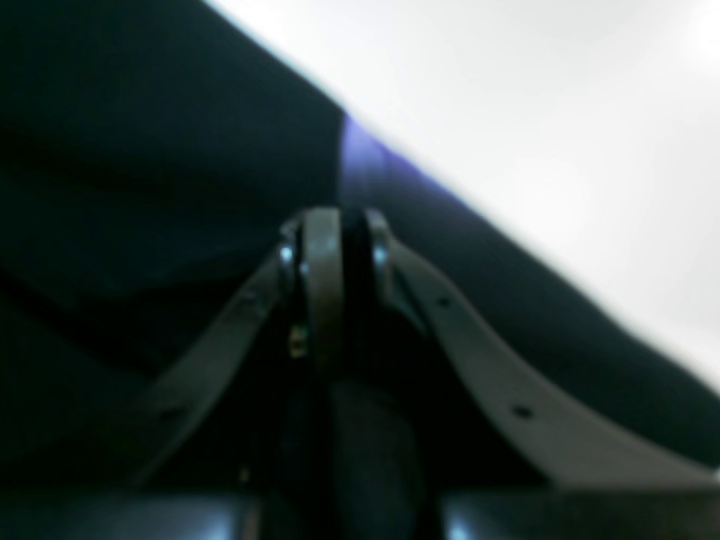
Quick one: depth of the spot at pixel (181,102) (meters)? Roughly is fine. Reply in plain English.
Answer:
In camera coordinates, the spot at pixel (181,102) has a depth of 0.16 m.
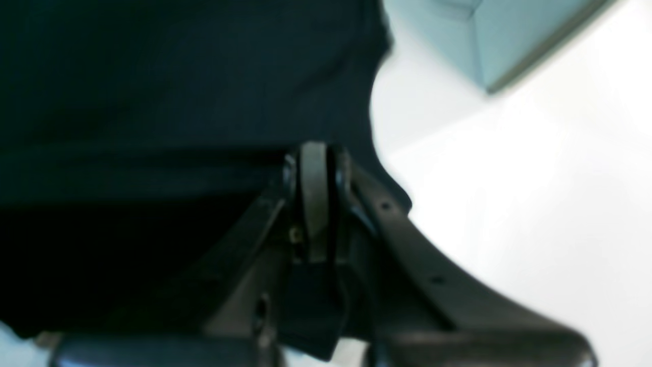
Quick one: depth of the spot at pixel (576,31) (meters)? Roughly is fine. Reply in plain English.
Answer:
In camera coordinates, the spot at pixel (576,31) has a depth of 0.21 m.
